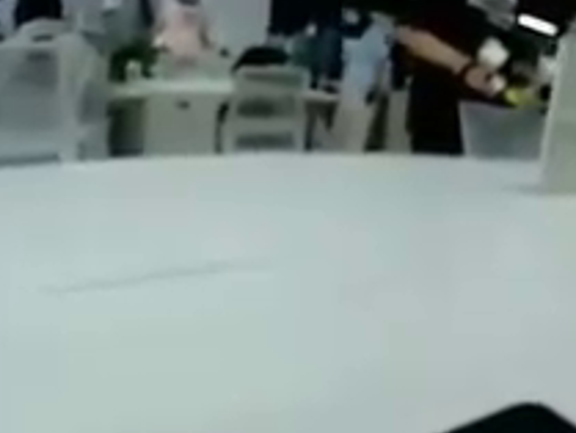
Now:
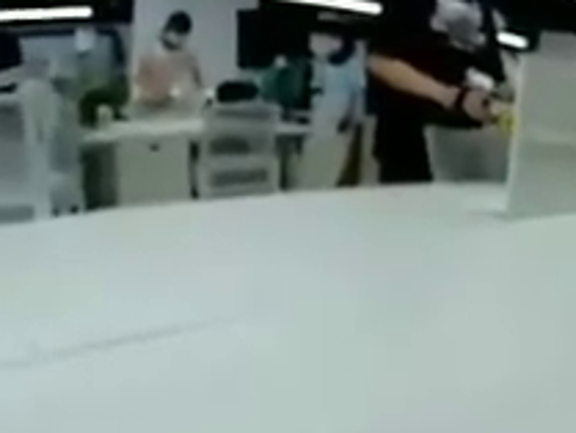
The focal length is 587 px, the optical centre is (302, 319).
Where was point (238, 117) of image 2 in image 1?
[267, 81]
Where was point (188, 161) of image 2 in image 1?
[216, 121]
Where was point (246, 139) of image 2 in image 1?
[274, 103]
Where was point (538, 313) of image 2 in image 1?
[572, 282]
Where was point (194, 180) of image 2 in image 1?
[219, 139]
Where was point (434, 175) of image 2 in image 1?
[465, 148]
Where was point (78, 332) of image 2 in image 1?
[123, 266]
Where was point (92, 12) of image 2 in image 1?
out of view
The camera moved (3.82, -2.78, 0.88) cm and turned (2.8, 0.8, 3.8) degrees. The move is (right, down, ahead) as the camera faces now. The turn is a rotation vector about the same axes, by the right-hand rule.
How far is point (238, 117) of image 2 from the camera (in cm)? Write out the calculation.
Match in image 1: (267, 81)
Lens distortion: too large to triangulate
Depth ≈ 321.3 cm
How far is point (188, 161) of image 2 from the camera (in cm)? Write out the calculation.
Match in image 1: (216, 121)
Lens distortion: too large to triangulate
Depth ≈ 307.6 cm
